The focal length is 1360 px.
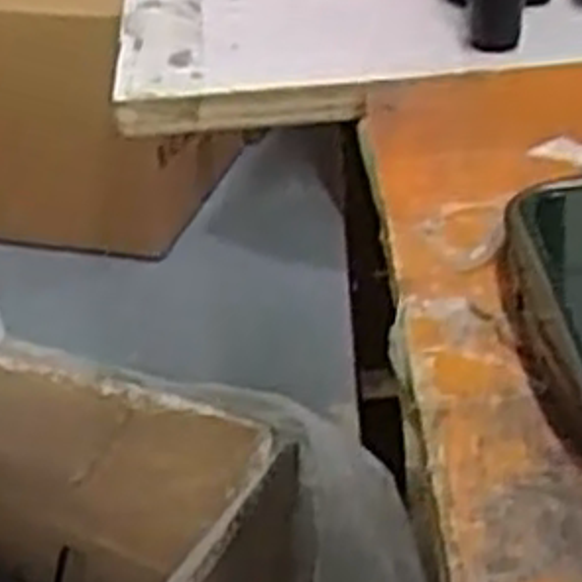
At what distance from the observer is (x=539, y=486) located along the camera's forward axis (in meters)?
0.224

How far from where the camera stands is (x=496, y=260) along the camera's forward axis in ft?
0.913

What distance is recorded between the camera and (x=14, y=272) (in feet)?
5.350

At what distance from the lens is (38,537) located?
2.786ft

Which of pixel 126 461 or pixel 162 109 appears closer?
pixel 162 109

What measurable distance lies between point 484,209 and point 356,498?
1.253 feet

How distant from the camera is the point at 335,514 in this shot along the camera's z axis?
643mm

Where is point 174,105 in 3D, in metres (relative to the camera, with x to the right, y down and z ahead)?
(-0.030, -0.048, 0.360)

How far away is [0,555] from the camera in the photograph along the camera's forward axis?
889mm

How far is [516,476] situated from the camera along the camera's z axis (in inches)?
8.95

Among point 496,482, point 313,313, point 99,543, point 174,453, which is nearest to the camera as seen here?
point 496,482

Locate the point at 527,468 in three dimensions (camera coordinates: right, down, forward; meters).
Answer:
(0.040, 0.030, 0.228)

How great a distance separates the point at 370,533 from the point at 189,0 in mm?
333

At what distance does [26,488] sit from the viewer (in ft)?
2.684

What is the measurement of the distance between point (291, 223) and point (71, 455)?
34.52 inches

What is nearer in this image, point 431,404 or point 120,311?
point 431,404

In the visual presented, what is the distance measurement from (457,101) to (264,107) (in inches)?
2.11

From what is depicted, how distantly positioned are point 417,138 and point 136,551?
1.671ft

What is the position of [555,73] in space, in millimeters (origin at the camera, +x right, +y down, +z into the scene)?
(66, -55, 343)

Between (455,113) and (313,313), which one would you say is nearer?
(455,113)

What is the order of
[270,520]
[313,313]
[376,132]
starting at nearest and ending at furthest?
[376,132] < [270,520] < [313,313]

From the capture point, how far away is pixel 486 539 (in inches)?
8.53

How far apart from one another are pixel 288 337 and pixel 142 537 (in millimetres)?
770
